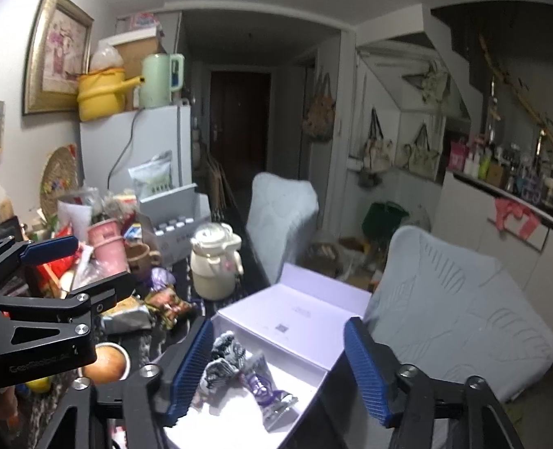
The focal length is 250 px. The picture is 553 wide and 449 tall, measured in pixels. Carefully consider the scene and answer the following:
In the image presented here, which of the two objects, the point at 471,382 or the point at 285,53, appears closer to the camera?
the point at 471,382

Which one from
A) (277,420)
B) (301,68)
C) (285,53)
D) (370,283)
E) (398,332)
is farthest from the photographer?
(301,68)

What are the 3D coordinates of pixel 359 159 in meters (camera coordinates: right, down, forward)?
(0.670, -0.536, 1.926)

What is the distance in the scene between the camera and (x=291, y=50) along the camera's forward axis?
8.021 ft

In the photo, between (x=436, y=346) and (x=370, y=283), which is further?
(x=370, y=283)

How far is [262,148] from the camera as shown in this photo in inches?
152.92

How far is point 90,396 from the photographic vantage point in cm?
5.1

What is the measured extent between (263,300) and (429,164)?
230.6 centimetres

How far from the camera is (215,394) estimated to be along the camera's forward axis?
1.052 ft

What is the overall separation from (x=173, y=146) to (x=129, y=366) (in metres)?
0.889

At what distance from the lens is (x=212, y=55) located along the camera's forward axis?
2.717 m

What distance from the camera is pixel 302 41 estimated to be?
6.634 ft

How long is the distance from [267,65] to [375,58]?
2.217m

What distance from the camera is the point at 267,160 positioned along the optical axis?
396.5 cm

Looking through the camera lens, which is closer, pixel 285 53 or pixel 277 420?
pixel 277 420

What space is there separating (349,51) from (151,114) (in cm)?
155.6

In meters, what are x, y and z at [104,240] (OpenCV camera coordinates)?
(-0.383, 0.024, 0.468)

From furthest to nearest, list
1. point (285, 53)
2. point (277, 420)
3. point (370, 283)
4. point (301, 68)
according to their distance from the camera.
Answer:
point (301, 68) > point (285, 53) > point (370, 283) > point (277, 420)

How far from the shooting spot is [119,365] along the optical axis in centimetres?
28.4

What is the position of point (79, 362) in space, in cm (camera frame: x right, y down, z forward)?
(-10.1, 6.6, 8.3)

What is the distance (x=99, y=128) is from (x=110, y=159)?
0.156 meters

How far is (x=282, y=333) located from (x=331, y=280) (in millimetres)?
199

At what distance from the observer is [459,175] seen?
123.6cm
